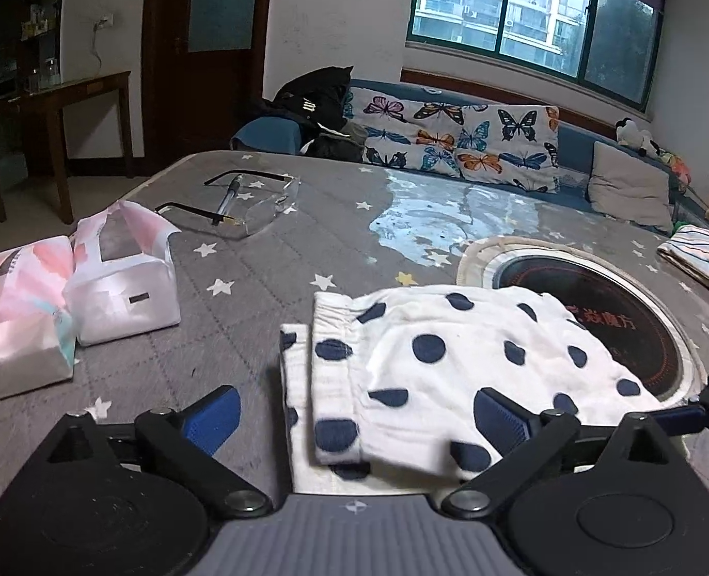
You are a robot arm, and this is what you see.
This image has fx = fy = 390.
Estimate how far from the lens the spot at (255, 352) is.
0.256 metres
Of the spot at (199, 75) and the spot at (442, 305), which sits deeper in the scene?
The spot at (199, 75)
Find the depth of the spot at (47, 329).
0.186 metres
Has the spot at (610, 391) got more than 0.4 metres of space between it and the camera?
No
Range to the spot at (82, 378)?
0.211 metres
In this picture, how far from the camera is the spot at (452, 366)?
0.206 metres
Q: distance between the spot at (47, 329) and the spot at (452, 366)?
0.250 metres
